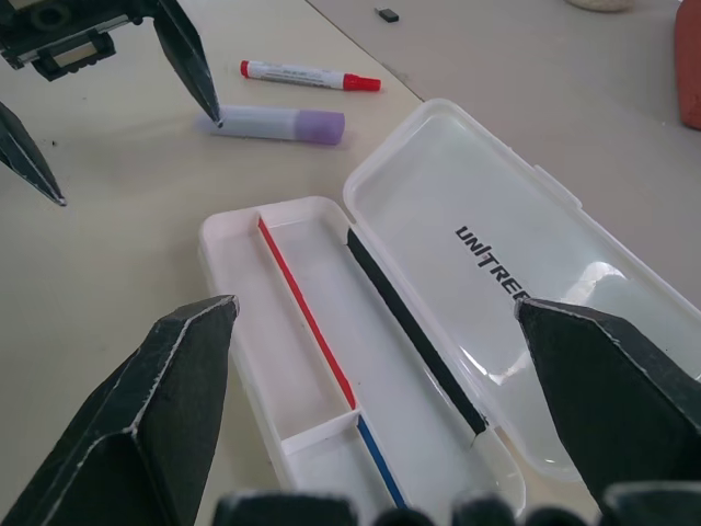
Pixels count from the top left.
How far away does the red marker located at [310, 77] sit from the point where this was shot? approx. 373 millimetres
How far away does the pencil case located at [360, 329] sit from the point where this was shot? approx. 224 millimetres
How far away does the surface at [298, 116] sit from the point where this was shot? approx. 316 millimetres
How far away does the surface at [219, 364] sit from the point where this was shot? approx. 88 millimetres
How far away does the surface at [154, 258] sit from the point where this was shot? approx. 256 millimetres
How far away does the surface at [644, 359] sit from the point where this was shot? approx. 67 millimetres
